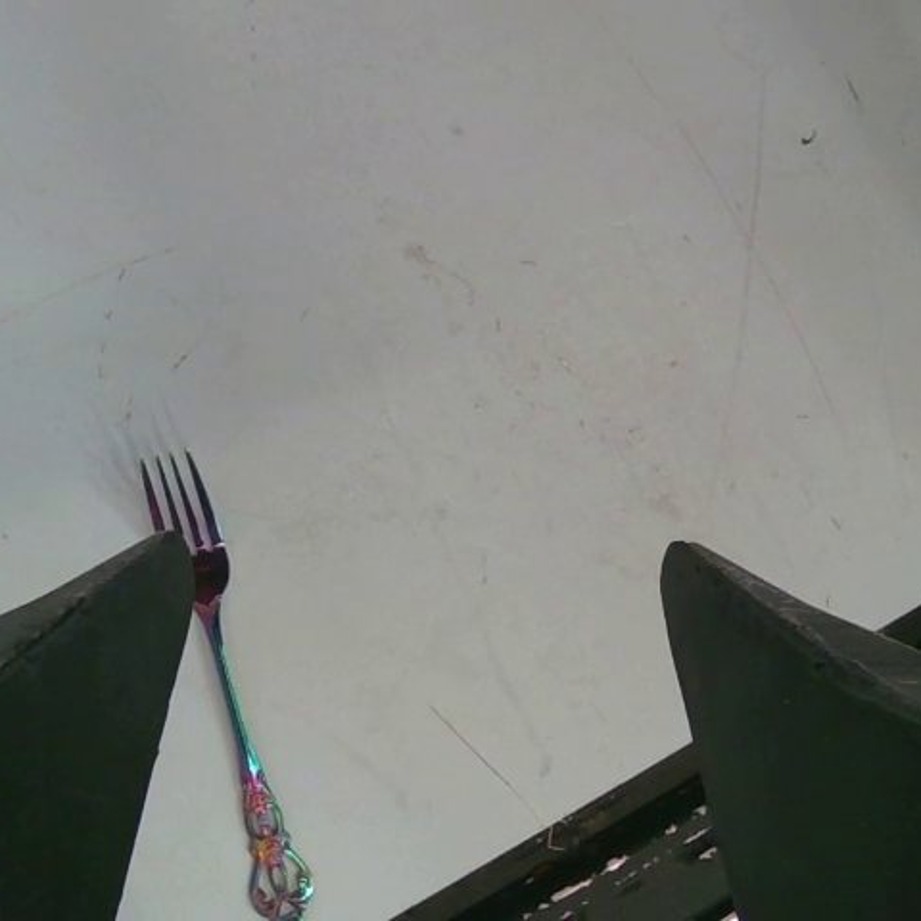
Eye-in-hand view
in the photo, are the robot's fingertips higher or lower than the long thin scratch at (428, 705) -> higher
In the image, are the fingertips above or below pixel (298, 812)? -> above
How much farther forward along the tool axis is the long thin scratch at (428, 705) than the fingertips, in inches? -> roughly 3 inches
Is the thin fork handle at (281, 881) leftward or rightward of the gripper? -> left
